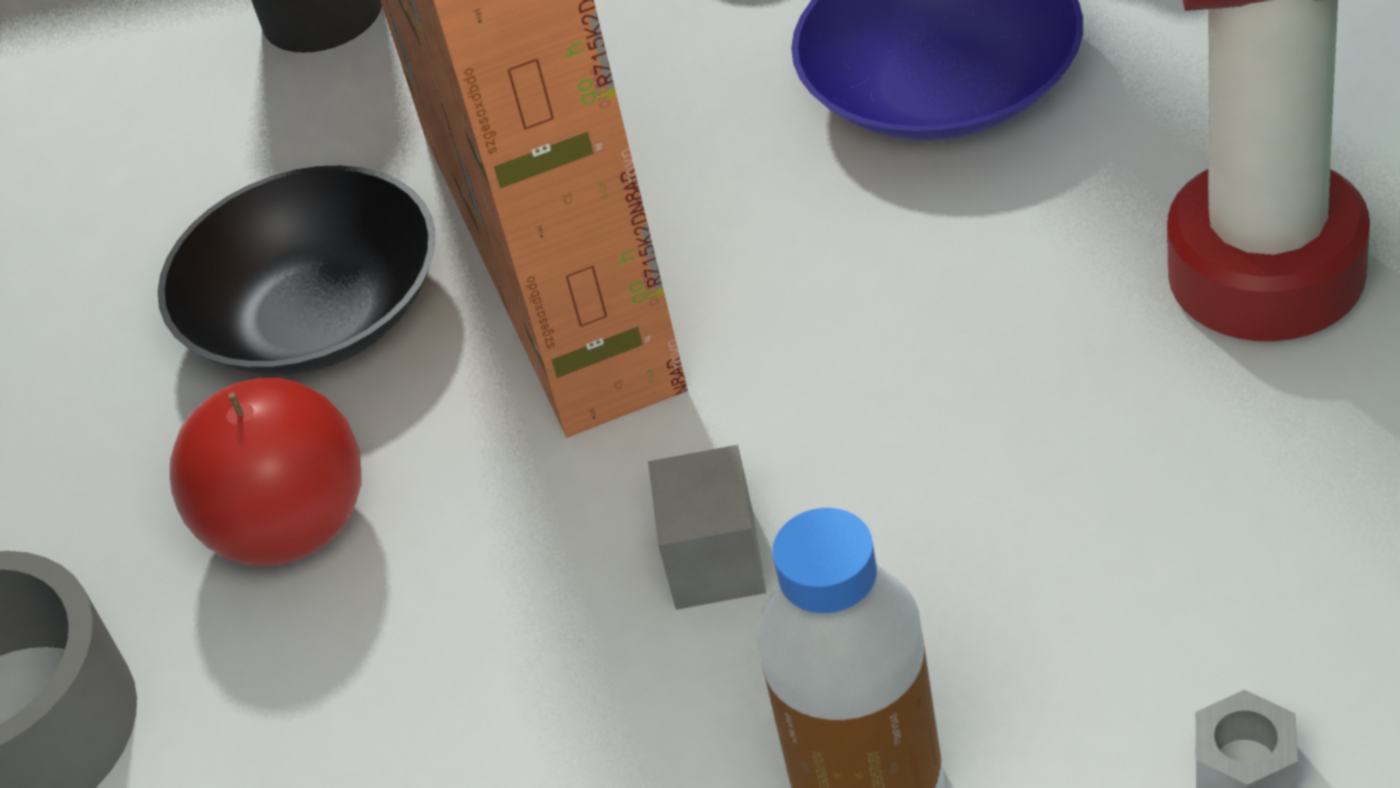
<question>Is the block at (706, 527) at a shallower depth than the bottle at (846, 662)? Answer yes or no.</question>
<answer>no</answer>
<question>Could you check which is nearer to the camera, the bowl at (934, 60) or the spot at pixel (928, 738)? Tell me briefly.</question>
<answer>The spot at pixel (928, 738) is closest.</answer>
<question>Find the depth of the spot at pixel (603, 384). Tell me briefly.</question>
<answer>Close to 91.3 centimeters.</answer>
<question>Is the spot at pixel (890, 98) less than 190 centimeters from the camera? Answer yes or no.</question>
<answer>yes</answer>
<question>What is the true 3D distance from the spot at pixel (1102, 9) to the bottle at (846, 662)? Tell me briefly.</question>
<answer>Close to 44.6 centimeters.</answer>
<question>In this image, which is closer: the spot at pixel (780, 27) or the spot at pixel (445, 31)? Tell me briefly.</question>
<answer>The closer one is the spot at pixel (445, 31).</answer>
